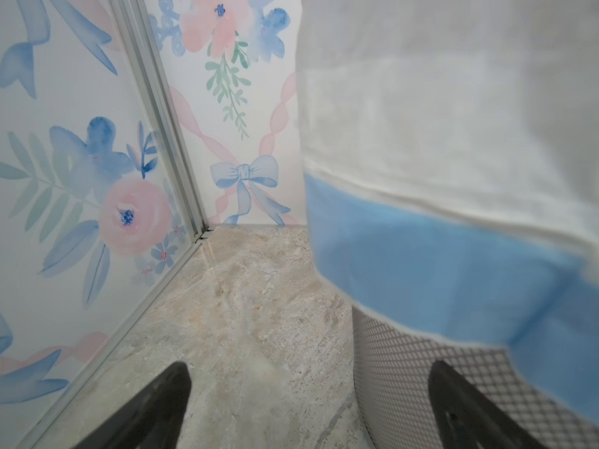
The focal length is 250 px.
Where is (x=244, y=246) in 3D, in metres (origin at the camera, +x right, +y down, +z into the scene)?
(-0.099, 0.038, 0.465)

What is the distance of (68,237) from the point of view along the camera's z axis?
1.080 feet

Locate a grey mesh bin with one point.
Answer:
(403,388)

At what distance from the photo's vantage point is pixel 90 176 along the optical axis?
0.363 meters

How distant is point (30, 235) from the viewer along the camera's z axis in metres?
0.293

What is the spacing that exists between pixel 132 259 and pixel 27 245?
0.132 metres

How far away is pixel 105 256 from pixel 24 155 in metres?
0.142

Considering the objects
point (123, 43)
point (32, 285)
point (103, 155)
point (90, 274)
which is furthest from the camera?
point (123, 43)

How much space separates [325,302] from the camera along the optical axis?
33.5 centimetres

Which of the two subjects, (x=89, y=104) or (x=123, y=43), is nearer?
(x=89, y=104)

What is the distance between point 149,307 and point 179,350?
10.4 centimetres

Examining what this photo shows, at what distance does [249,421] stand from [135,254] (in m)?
0.316

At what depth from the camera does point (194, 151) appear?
1.691 feet

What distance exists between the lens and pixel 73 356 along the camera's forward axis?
12.83 inches

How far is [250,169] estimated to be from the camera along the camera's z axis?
508 millimetres

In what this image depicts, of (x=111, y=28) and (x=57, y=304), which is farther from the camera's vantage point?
(x=111, y=28)

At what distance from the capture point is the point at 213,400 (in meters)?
0.251

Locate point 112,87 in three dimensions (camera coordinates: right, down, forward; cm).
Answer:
(-28.7, -19.8, 40.4)
